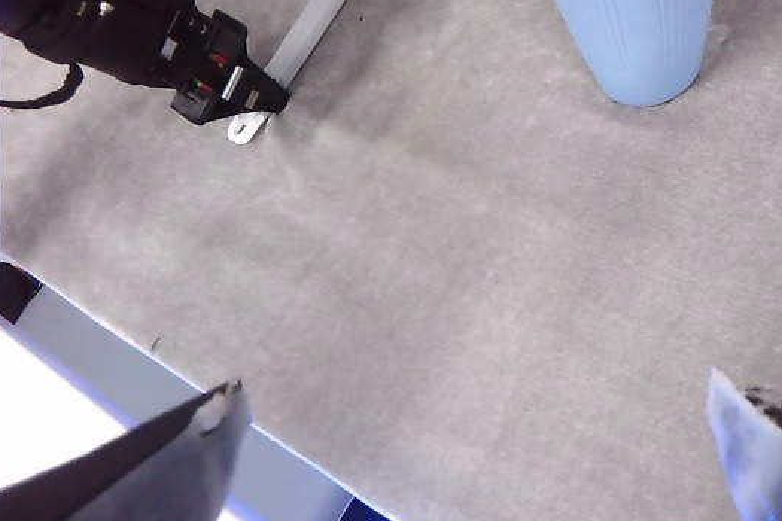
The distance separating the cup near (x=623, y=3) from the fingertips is 20 centimetres.
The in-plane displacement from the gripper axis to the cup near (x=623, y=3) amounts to 6 centimetres right and 7 centimetres up.
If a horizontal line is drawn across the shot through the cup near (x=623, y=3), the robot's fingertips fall below it.
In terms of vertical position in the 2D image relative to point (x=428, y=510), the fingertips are further up.
